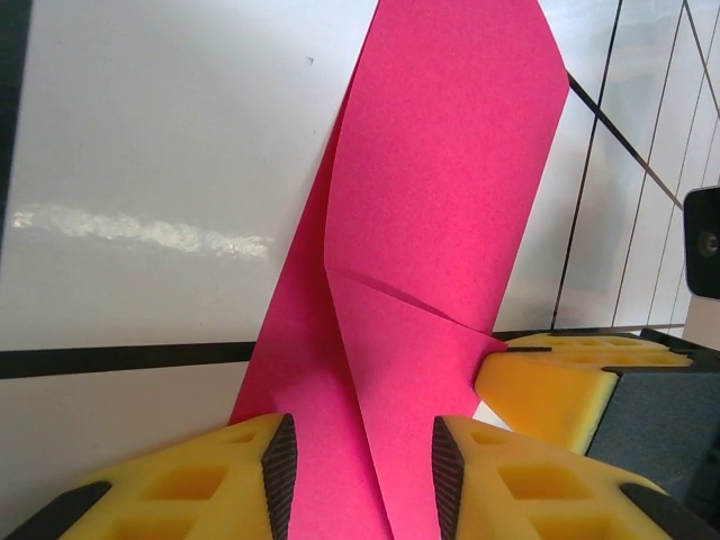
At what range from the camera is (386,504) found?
0.423 feet

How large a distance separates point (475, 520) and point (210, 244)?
2.40 inches

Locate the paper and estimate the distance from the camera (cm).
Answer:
(450, 169), 12.3 cm

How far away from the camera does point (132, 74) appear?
6.4cm

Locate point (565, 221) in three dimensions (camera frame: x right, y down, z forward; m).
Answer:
(0.088, -0.022, 0.189)

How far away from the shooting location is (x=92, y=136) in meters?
0.062

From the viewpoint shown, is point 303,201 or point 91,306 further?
point 303,201

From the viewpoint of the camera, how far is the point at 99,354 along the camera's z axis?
68 mm

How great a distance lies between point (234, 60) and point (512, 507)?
80mm

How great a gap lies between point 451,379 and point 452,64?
3.65 inches

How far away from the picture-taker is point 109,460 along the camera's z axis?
0.072 m

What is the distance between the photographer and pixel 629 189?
0.812 feet

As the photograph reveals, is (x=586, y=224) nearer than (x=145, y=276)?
No

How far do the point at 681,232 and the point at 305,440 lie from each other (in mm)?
407

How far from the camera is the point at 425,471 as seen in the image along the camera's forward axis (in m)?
0.141

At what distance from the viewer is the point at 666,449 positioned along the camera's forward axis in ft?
0.415

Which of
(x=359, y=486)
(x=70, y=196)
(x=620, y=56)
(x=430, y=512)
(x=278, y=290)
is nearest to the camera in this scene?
(x=70, y=196)

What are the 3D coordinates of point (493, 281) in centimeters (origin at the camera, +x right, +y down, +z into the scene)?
(4.6, 0.3, 15.2)
